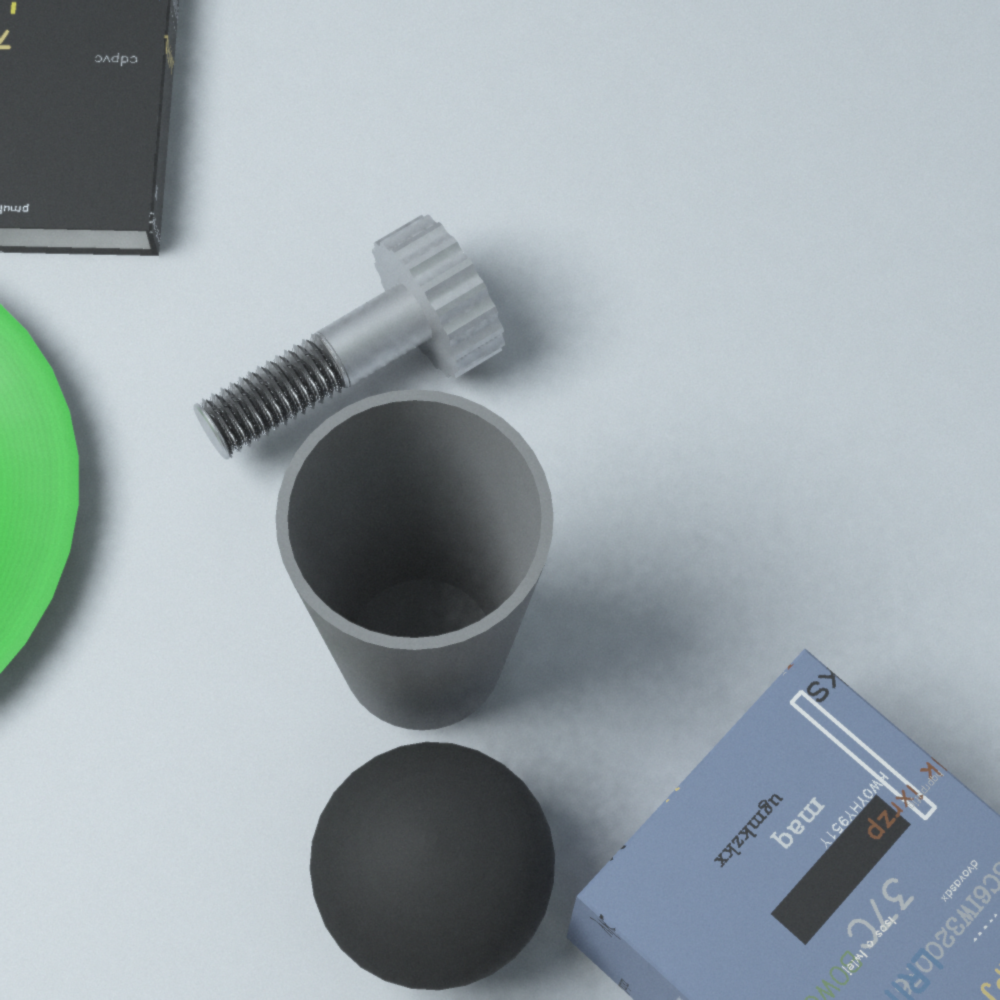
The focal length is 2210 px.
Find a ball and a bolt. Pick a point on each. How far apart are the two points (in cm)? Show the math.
Ball: at (432, 866), depth: about 56.8 cm
Bolt: at (369, 337), depth: about 65.7 cm
Gap across the image: about 14.4 cm
Depth gap = 65.7 - 56.8 = 8.9 cm
Straight-line distance = sqrt(gap across the image^2 + depth gap^2) = sqrt(14.4^2 + 8.9^2) = 16.9 cm
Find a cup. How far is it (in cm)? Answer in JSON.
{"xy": [416, 548], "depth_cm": 64.1}
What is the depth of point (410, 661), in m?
0.55
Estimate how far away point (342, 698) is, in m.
0.65
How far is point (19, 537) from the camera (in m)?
0.66
